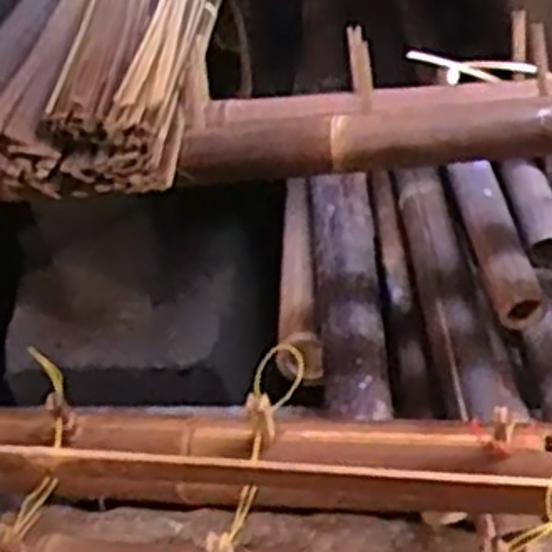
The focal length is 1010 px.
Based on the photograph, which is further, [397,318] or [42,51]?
[397,318]

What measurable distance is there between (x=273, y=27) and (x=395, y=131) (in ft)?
3.533

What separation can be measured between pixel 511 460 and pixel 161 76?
53.9 cm

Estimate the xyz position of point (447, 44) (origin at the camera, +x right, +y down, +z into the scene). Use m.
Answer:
(0.323, -0.436, 1.874)

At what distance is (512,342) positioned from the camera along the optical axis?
141.7cm

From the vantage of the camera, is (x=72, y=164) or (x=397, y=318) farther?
(x=397, y=318)

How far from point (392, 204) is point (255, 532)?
0.537 m

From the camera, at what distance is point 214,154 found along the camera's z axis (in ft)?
3.451

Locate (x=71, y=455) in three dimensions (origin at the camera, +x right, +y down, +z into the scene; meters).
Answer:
(-0.150, 0.132, 0.758)

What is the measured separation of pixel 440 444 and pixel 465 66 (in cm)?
59.8

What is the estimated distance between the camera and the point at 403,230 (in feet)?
5.046

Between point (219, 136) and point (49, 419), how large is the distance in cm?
37.8

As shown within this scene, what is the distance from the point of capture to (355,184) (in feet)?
5.215

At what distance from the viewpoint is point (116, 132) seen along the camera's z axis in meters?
1.002

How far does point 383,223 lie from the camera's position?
1567mm

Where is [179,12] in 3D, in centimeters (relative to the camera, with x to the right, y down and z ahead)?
(-10.9, -30.0, 115.3)

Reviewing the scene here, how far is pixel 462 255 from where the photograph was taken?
144.9 centimetres

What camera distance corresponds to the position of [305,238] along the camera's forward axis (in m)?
1.607

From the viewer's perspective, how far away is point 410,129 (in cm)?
104.7

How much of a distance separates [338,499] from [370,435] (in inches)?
2.06
